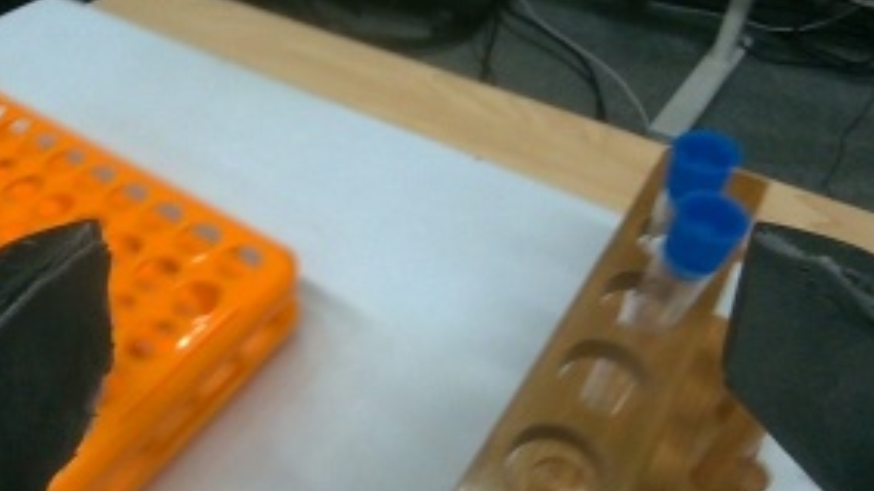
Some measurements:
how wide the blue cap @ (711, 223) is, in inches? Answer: Close to 0.5 in.
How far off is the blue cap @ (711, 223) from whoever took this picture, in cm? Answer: It's 16.2 cm away.
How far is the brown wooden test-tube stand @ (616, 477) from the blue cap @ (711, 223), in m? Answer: Estimated: 0.064 m.
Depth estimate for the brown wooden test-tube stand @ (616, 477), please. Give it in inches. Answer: Looks like 6.1 in.
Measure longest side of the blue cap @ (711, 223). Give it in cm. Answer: It's 2.1 cm long.
